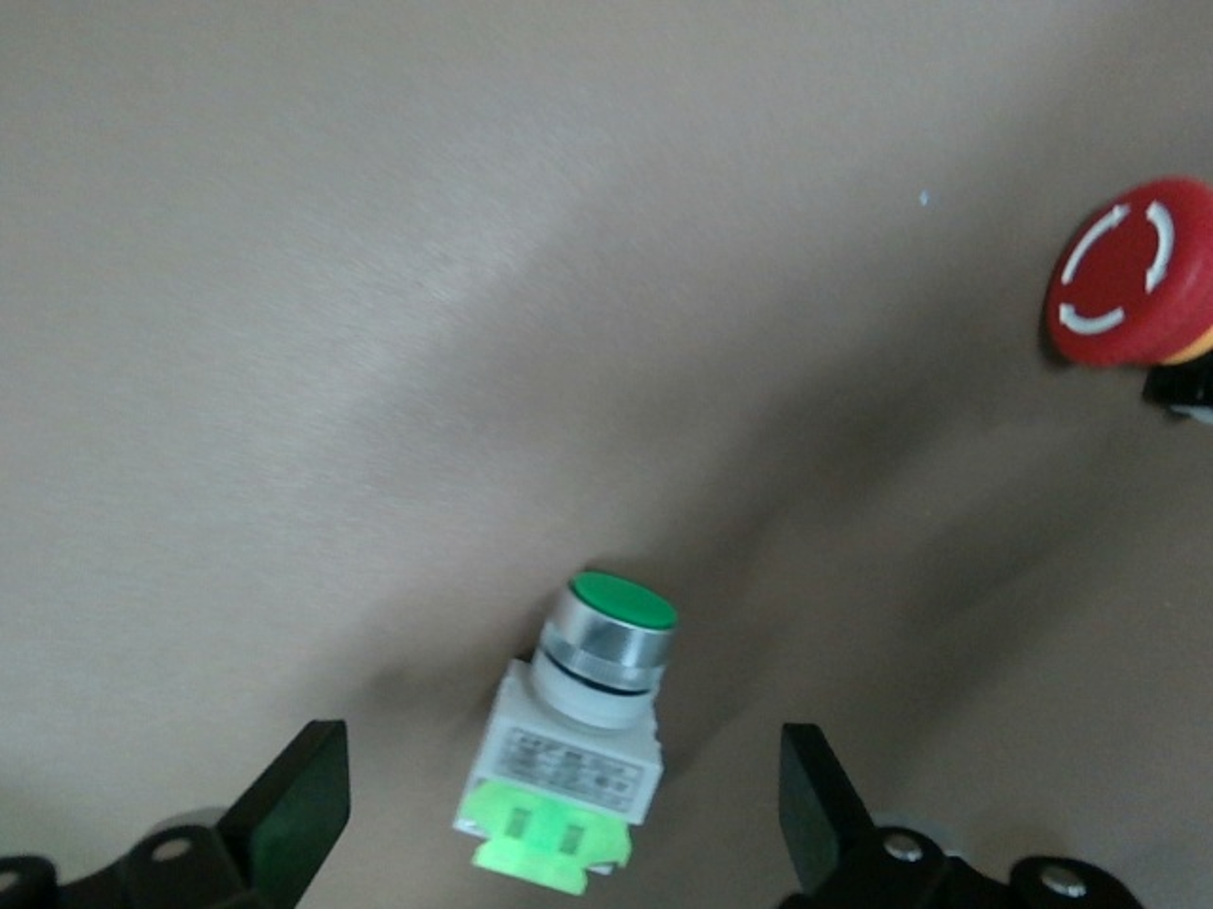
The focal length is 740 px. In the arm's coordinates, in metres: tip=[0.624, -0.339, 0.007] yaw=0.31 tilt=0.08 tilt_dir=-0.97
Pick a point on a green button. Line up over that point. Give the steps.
Green button: pixel (575, 752)
Spot straight below the gripper: (566, 740)
Gap right in the picture: about 0.002 m
Gap up in the picture: about 0.003 m
Picture right, in the arm's axes = (cos(yaw), sin(yaw)) = (cos(0.31), sin(0.31)) = (0.952, 0.305)
Picture up, in the arm's axes = (-sin(yaw), cos(yaw)) = (-0.305, 0.952)
Move = gap right * picture right + gap up * picture up = 0.002 * (0.952, 0.305) + 0.003 * (-0.305, 0.952) = (0.001, 0.003) m
New position = tip + move = (0.624, -0.339) + (0.001, 0.003) = (0.625, -0.336) m
Length of the move = sqrt(0.001^2 + 0.003^2) = 0.003 m
Lined up to begin with (within 0.02 m)? 0.003 < 0.02, so yes
